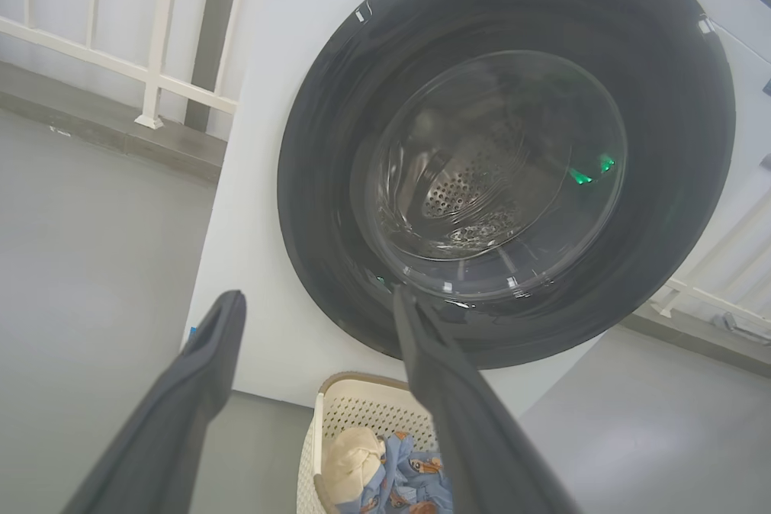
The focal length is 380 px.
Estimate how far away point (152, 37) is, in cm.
114.3
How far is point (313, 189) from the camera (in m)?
0.410
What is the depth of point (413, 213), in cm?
50.0
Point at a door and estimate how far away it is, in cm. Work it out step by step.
Location: (331, 117)
Edge pixels: (278, 167), (727, 167)
Size in pixels = 727 − 278 = 449 px
Actual size ≈ 46.9 cm
Depth = focal length × actual size ÷ size in pixels = 380 × 46.9 ÷ 449 = 39.7 cm
